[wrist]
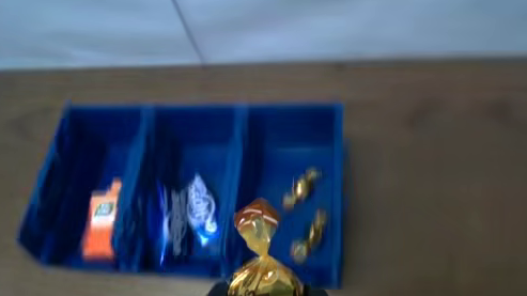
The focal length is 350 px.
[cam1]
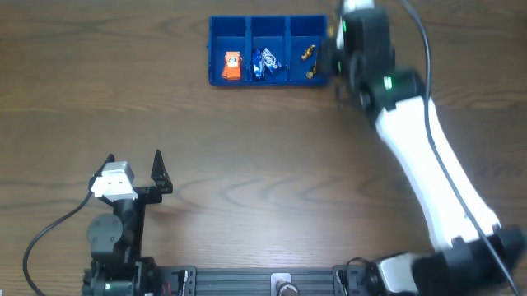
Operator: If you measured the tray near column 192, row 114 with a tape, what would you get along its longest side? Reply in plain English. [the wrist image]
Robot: The true length of the tray near column 192, row 114, not its pixel size, is 294 millimeters.
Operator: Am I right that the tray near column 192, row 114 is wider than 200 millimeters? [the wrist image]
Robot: No
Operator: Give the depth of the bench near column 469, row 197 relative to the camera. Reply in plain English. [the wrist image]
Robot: The photo places the bench near column 469, row 197 at a depth of 370 millimeters.
